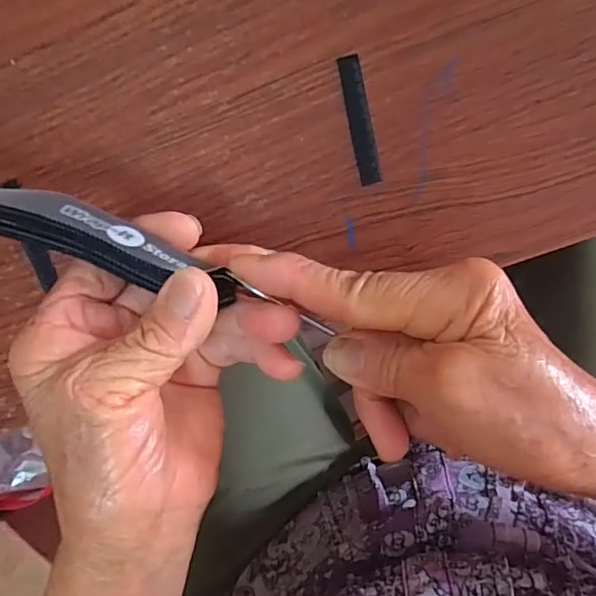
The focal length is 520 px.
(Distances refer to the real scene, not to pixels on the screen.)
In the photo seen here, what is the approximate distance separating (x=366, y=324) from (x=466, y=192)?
0.093 metres

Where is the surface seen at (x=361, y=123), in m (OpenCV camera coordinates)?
(0.029, -0.077, 0.235)

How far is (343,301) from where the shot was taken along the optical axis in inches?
7.05

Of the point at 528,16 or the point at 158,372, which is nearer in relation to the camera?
the point at 158,372

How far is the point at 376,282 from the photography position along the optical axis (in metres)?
0.179

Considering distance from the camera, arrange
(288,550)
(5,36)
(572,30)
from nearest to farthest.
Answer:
(572,30) → (5,36) → (288,550)

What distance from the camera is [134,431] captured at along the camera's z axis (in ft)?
0.591

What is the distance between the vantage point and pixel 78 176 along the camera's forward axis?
0.252 m

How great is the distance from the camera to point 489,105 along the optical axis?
0.227 metres

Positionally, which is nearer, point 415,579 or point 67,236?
point 67,236

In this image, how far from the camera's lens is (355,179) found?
238 mm

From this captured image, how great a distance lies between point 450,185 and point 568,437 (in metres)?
0.123

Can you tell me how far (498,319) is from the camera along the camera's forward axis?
0.538ft

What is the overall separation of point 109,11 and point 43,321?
0.143m

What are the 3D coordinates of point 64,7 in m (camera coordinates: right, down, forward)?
(-0.101, -0.127, 0.247)

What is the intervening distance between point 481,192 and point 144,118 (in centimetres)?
15.5

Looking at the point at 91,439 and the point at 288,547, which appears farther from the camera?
the point at 288,547

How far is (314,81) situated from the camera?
237mm

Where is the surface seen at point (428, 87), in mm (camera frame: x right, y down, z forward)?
(57, -92, 229)

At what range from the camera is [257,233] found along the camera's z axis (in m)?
0.244

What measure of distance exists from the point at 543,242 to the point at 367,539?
0.577ft

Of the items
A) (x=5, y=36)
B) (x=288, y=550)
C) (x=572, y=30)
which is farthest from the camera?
(x=288, y=550)

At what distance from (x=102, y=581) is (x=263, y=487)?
0.161m
